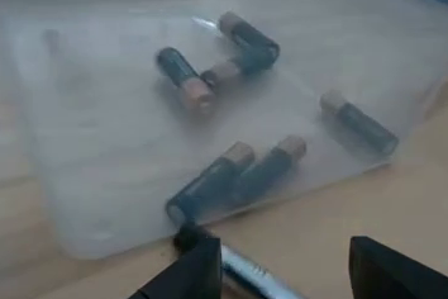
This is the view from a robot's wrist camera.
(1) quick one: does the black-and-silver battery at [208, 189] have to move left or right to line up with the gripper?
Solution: Right.
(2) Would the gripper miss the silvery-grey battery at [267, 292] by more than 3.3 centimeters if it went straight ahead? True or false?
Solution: False.
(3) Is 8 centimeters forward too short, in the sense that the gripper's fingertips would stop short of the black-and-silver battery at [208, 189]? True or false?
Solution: False.
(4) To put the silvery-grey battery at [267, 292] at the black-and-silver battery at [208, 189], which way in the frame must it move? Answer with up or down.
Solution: Up.
